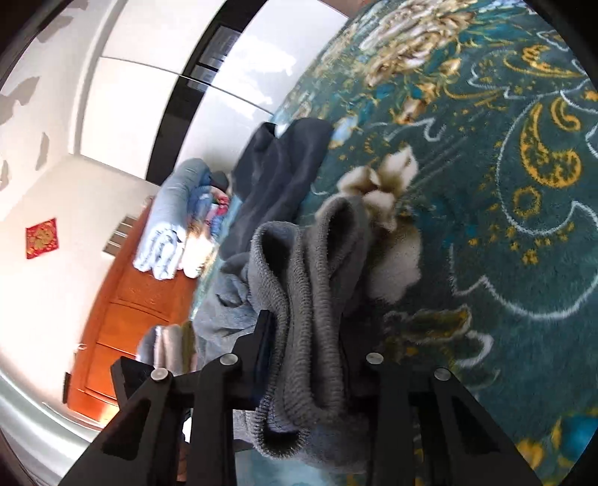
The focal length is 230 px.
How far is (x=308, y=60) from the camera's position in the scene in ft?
3.894

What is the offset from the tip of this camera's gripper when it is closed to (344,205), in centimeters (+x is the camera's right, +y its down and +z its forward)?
(2.6, -6.7, 0.2)

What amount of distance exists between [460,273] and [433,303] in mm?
22

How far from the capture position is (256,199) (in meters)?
0.376

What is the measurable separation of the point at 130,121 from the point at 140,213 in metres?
0.856

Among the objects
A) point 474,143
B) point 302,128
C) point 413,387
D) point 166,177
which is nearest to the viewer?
point 413,387

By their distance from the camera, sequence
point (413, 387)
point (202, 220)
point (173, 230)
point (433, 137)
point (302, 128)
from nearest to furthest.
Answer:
point (413, 387)
point (433, 137)
point (302, 128)
point (173, 230)
point (202, 220)

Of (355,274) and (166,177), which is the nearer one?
(355,274)

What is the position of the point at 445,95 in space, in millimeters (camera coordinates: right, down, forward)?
(113, -125, 117)

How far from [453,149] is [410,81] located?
0.124m

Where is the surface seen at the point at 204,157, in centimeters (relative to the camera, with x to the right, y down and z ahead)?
(-79.6, -84.3, 169.8)

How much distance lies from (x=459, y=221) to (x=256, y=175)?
34.2 cm

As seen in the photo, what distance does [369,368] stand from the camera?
0.239 feet

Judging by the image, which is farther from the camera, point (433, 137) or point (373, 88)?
point (373, 88)

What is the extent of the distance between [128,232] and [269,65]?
162.1cm

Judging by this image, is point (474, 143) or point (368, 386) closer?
point (368, 386)

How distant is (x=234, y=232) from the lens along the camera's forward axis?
0.412 meters

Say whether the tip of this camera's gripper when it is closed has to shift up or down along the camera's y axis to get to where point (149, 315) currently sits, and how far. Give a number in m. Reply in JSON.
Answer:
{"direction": "down", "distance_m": 0.282}

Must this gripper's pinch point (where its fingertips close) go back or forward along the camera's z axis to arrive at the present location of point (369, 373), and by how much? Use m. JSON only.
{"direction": "back", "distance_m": 0.056}

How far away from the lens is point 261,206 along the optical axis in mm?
352

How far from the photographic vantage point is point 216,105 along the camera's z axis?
139.3 cm

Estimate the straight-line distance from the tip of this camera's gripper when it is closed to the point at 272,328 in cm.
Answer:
3.1

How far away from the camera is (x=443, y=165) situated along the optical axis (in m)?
0.113

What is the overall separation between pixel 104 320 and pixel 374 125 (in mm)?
1376

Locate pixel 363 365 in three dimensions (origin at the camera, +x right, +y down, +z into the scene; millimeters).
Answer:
(24, 40, 77)

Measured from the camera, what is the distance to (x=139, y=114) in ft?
4.301

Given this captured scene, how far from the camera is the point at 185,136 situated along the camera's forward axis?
1.566 metres
